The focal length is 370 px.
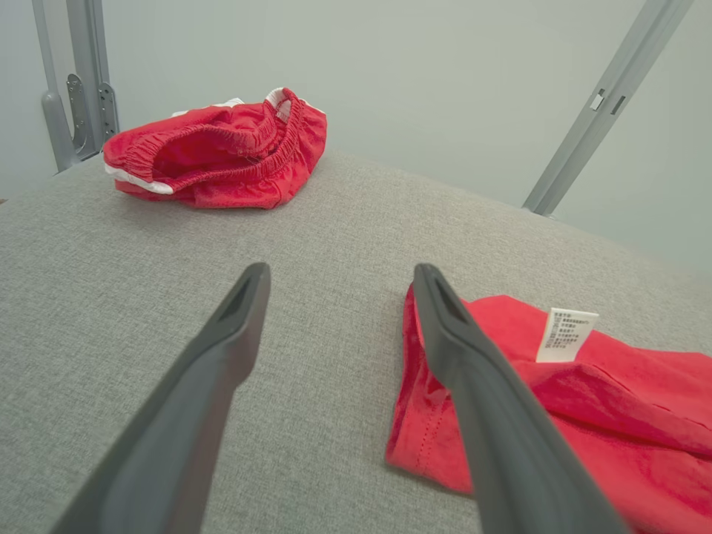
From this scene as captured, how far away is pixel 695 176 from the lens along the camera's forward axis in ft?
2.397

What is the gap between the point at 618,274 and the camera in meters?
0.375

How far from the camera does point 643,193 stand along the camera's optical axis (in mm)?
763

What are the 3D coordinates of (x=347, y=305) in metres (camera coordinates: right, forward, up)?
(-0.006, 0.246, -0.026)

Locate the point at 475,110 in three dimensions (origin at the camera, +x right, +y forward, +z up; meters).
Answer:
(0.227, 0.696, 0.299)

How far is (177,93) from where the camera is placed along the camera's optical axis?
69.0cm

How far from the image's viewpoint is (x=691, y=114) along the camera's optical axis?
2.169ft

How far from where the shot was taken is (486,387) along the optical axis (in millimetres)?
74

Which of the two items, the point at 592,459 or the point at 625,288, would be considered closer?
the point at 592,459

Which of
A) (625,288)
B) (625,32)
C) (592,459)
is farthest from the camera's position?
(625,32)

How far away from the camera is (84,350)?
178mm

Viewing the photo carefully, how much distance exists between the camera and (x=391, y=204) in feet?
1.198

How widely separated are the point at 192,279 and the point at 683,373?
0.330 m

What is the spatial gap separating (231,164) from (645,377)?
32.6 cm

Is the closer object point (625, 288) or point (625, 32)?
point (625, 288)

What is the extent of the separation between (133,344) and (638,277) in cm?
45.6

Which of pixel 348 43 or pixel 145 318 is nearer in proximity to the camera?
pixel 145 318

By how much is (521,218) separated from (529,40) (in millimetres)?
391

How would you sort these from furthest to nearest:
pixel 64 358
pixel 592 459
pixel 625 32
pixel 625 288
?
1. pixel 625 32
2. pixel 625 288
3. pixel 592 459
4. pixel 64 358

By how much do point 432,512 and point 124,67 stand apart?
862 mm

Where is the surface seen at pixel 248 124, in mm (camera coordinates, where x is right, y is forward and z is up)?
(-89, 293, 119)

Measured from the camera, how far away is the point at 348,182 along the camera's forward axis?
1.248ft

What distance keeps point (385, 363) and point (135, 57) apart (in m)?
0.771
